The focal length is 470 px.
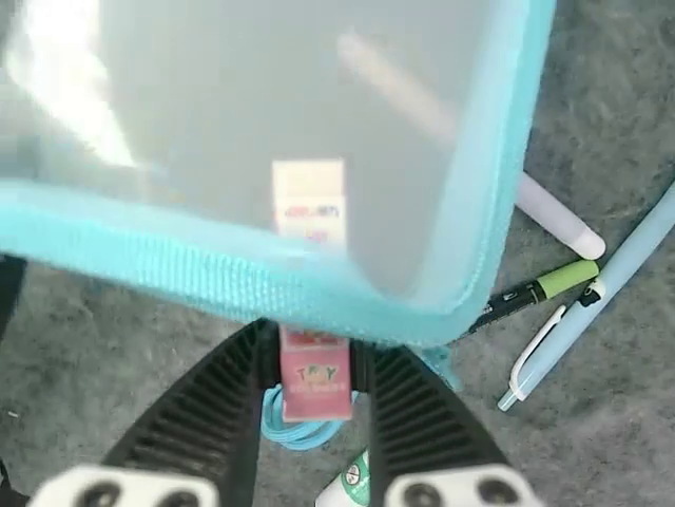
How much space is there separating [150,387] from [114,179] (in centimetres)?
10.3

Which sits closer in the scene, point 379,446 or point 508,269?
point 379,446

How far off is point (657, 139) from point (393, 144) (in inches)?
4.48

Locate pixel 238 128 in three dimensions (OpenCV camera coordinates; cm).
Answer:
(-4.6, -5.4, 20.4)

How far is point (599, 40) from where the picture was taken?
0.197 metres

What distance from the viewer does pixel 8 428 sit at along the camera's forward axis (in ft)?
0.809

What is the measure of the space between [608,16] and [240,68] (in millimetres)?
152

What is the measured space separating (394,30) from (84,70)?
0.425 feet

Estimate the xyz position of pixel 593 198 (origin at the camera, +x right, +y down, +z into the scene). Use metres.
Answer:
(0.110, -0.025, 0.213)

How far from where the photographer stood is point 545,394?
23.7 centimetres

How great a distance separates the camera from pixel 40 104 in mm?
202

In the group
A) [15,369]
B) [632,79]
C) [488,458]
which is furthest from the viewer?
[15,369]

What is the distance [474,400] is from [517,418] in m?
0.024

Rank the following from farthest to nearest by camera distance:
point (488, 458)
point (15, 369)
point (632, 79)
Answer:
point (15, 369)
point (632, 79)
point (488, 458)

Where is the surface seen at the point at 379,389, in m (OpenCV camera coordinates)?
(0.007, 0.030, 0.106)

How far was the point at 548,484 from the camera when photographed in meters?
0.251

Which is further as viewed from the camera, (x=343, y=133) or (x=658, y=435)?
(x=658, y=435)

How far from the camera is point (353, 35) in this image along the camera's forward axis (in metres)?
0.193

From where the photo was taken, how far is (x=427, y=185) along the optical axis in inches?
8.38

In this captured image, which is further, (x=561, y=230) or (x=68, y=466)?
(x=68, y=466)

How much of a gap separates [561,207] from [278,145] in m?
0.127

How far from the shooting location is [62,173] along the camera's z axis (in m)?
0.208

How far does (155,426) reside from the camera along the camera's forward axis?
8.8 cm
